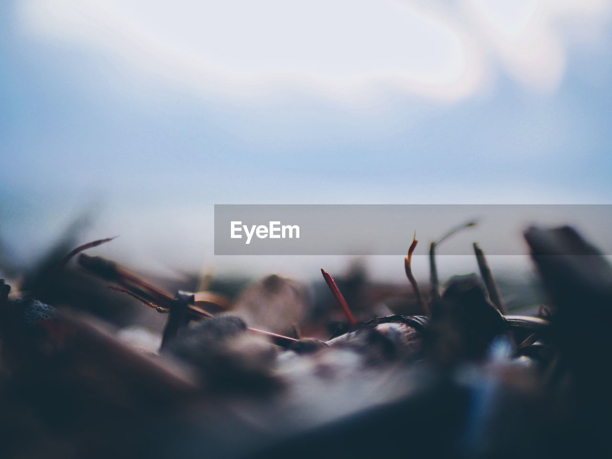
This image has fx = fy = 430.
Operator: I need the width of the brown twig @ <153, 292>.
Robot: 0.1in
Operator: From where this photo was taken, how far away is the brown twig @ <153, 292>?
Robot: 3.2in
